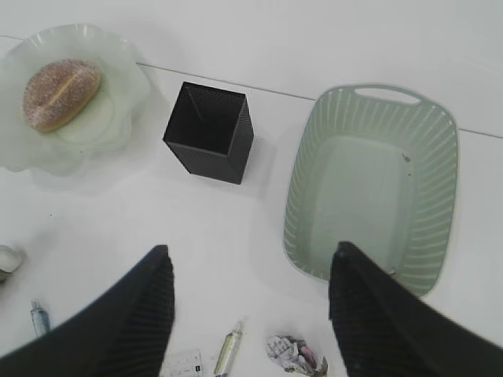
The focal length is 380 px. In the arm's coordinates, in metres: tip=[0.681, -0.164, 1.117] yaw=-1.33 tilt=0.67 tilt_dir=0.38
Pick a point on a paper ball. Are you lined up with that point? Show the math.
Paper ball: at (292, 354)
Where the gripper would land if lowered straight down: (276, 261)
Gap right in the image ≈ 0.016 m
Gap up in the image ≈ -0.098 m
Image right, in the arm's axes = (cos(yaw), sin(yaw)) = (cos(-1.33), sin(-1.33)) = (0.238, -0.971)
Image up, in the arm's axes = (-sin(yaw), cos(yaw)) = (0.971, 0.238)
Move = gap right × image right + gap up × image up = 0.016 × (0.238, -0.971) + (-0.098) × (0.971, 0.238) = (-0.091, -0.039) m
Goal = tip + move = (0.681, -0.164) + (-0.091, -0.039) = (0.590, -0.203) m
Length of the move = √((-0.091)² + (-0.039)²) = 0.099 m
Lined up (within 0.02 m)? 0.099 ≥ 0.02, so no
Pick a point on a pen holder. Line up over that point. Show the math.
Pen holder: at (211, 129)
Where the gripper would land if lowered straight down: (276, 261)
Gap right in the image ≈ -0.082 m
Gap up in the image ≈ 0.173 m
Image right, in the arm's axes = (cos(yaw), sin(yaw)) = (cos(-1.33), sin(-1.33)) = (0.238, -0.971)
Image up, in the arm's axes = (-sin(yaw), cos(yaw)) = (0.971, 0.238)
Move = gap right × image right + gap up × image up = -0.082 × (0.238, -0.971) + 0.173 × (0.971, 0.238) = (0.148, 0.121) m
Goal = tip + move = (0.681, -0.164) + (0.148, 0.121) = (0.829, -0.043) m
Length of the move = √(0.148² + 0.121²) = 0.191 m
Lined up before the move (within 0.02 m)? 0.191 ≥ 0.02, so no
